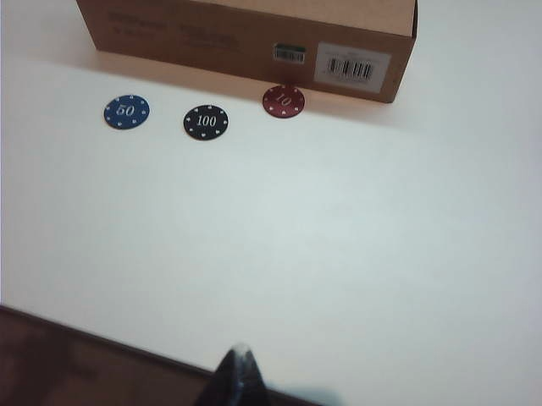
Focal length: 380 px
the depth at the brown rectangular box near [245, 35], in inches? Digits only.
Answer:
12.8
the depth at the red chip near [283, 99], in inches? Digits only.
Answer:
13.8
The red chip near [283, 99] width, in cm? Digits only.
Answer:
3.8
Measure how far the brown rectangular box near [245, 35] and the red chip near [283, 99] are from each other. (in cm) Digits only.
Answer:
6.2
